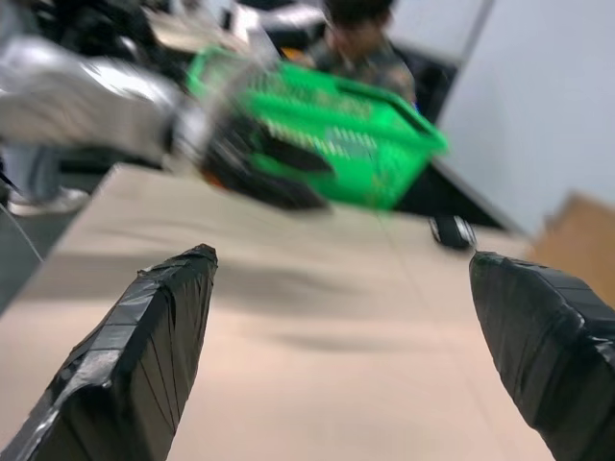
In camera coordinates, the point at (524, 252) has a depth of 59 centimetres.
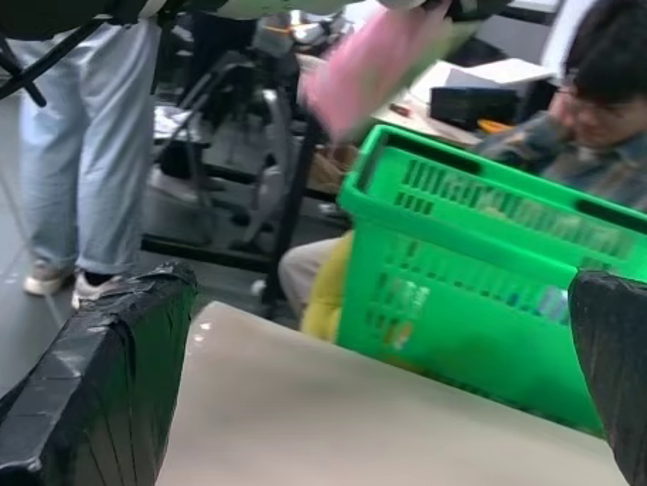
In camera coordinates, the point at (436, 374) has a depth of 52 centimetres.
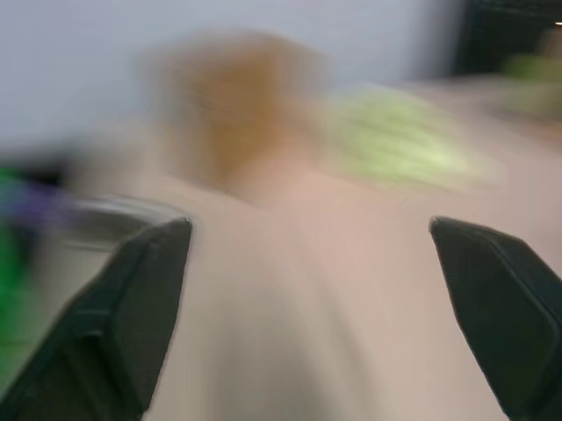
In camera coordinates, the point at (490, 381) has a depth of 7 centimetres.
